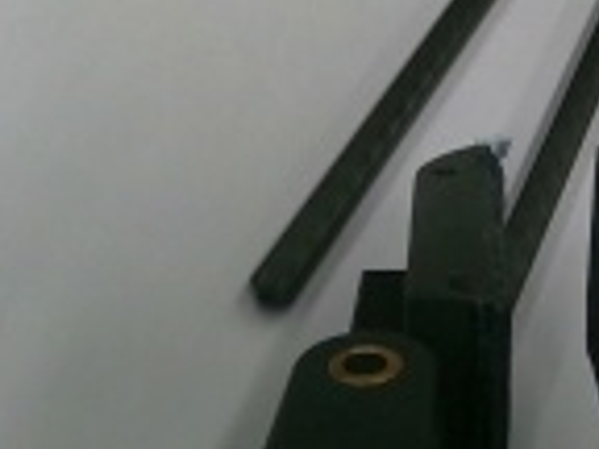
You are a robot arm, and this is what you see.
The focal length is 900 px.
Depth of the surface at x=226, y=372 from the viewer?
0.125 metres
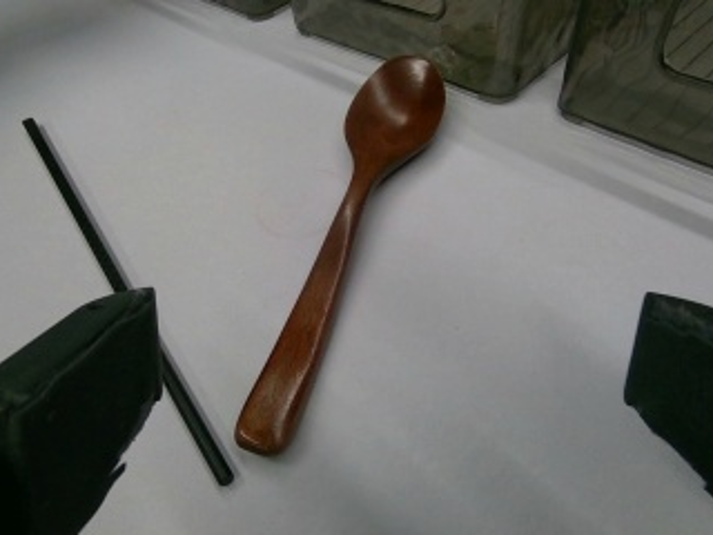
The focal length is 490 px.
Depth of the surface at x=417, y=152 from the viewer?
0.196 metres
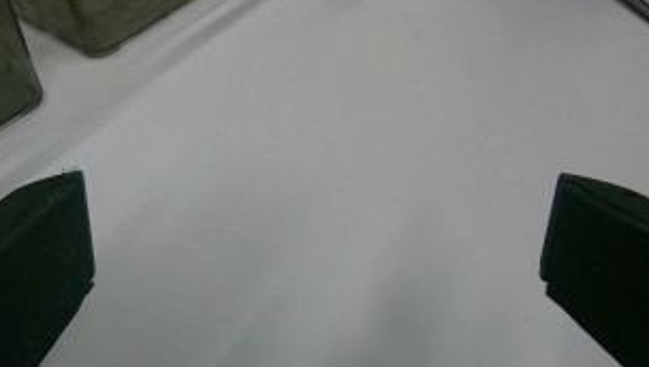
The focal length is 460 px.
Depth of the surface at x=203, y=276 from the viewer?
0.147 metres
